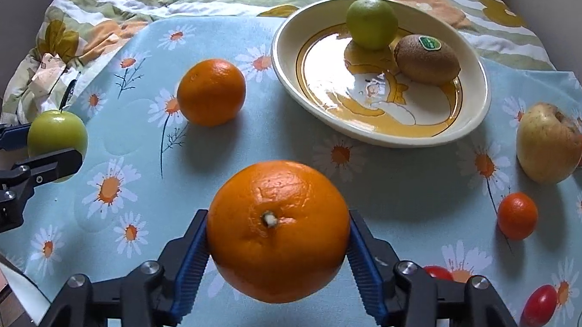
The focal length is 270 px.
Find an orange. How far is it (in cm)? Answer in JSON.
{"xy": [279, 219], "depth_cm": 8.9}
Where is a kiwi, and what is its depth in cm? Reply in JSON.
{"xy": [424, 59], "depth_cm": 18.5}
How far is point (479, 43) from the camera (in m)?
0.492
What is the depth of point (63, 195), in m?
0.201
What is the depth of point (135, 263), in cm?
16.3
